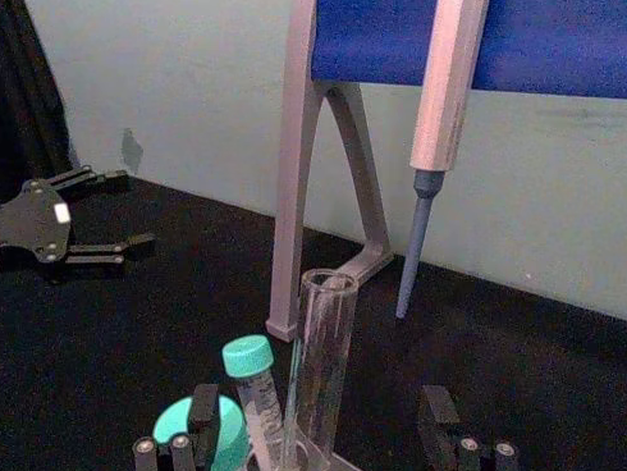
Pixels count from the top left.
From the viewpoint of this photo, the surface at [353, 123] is 0.42 m away.
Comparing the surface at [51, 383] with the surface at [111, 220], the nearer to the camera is the surface at [51, 383].
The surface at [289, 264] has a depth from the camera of 0.40 m.
